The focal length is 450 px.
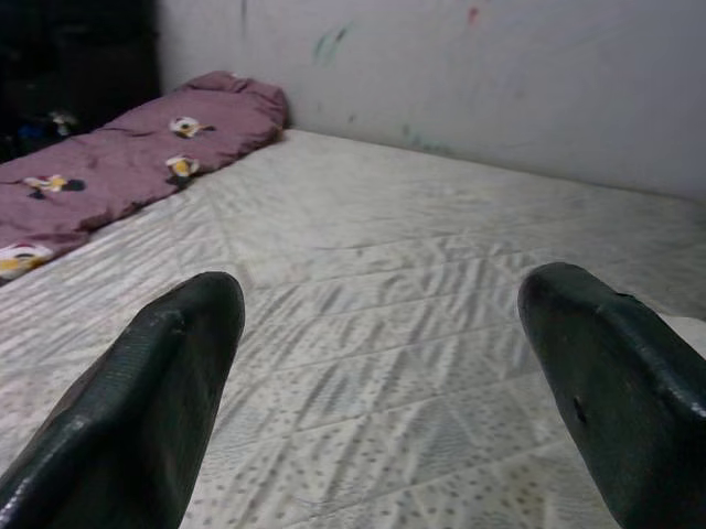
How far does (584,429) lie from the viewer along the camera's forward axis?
7.9cm

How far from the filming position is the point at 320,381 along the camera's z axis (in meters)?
0.576

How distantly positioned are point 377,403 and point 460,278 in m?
0.324

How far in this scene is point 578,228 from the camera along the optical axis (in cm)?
97.3

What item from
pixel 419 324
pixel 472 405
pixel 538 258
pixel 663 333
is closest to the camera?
pixel 663 333

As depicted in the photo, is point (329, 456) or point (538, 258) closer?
point (329, 456)

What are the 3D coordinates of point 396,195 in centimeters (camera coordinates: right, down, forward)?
(9.8, -16.4, 107.7)

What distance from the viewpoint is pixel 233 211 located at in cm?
96.9

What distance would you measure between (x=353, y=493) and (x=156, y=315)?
445 mm

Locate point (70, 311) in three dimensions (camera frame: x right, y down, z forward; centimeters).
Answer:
(-42.7, 7.0, 67.3)

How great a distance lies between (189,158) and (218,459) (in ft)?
2.754

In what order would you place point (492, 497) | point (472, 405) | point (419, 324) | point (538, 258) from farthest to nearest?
point (538, 258) → point (419, 324) → point (472, 405) → point (492, 497)

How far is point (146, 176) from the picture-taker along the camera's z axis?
1059mm

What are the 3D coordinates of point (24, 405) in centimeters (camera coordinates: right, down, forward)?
(-38.6, 16.4, 52.7)

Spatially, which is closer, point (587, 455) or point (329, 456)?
point (587, 455)

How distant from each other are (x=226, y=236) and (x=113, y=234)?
0.218 m

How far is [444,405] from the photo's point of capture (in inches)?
21.93

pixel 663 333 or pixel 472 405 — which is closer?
pixel 663 333

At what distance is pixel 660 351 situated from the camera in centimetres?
6.2

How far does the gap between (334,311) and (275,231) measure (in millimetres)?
277

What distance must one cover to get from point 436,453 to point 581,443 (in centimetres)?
45.9

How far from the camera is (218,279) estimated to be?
95mm

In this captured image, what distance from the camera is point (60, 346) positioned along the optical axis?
0.609 metres
